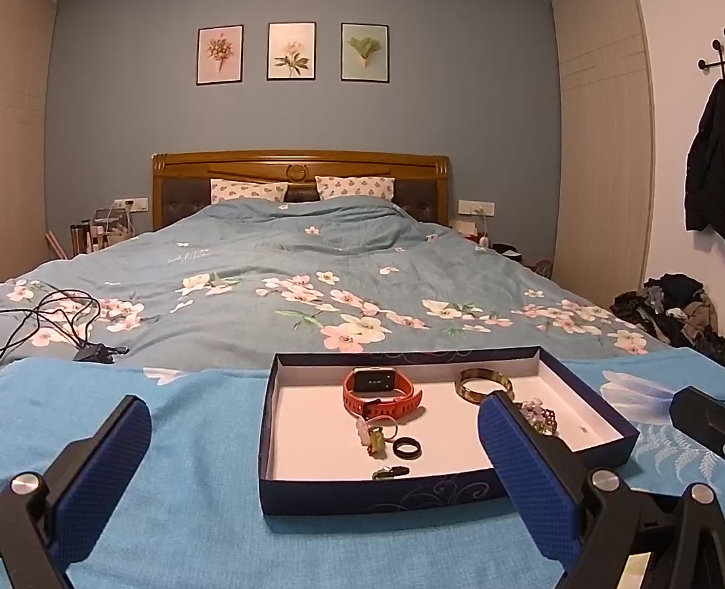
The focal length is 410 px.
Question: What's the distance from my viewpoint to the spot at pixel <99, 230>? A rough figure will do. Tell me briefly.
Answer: 7 ft or so.

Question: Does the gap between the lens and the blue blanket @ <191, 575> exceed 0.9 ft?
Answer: No.

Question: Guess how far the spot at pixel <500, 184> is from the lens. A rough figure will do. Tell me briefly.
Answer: Depth: 8 ft.

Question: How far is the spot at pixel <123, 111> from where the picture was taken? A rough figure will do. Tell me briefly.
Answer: 7 ft.

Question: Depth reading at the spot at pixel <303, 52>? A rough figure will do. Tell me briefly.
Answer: Approximately 7 ft.

